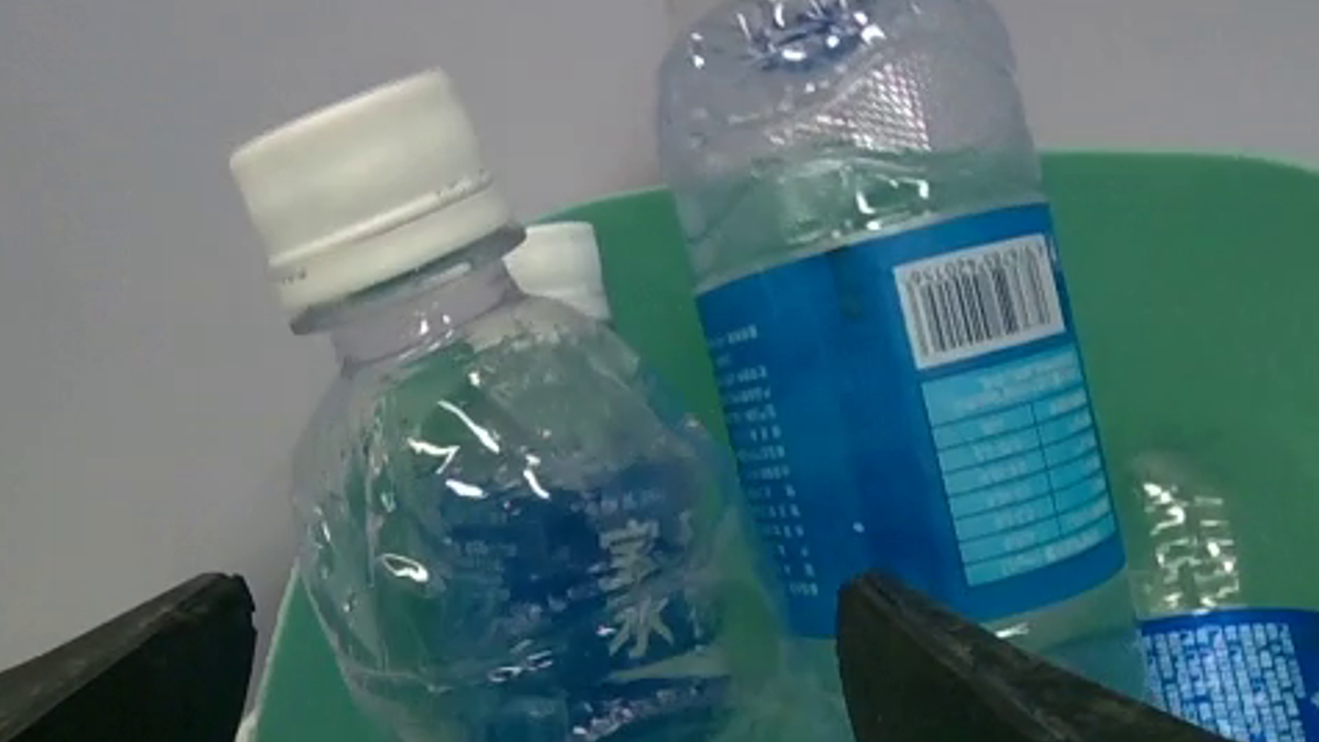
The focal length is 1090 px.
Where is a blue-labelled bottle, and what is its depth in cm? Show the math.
Location: (846, 153)
Endpoints: (720, 392), (1067, 307)
Size in pixels = √((1067 − 720)² + (392 − 307)²) = 357 px
Real size ≈ 5.9 cm
Depth = focal length × real size / size in pixels = 1090 × 5.9 / 357 = 18.0 cm
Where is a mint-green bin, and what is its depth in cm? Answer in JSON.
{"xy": [1267, 305], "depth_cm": 19.7}
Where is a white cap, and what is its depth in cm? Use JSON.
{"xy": [558, 264], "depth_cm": 21.2}
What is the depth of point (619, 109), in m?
0.562
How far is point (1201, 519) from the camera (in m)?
0.207
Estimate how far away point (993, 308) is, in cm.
17.3
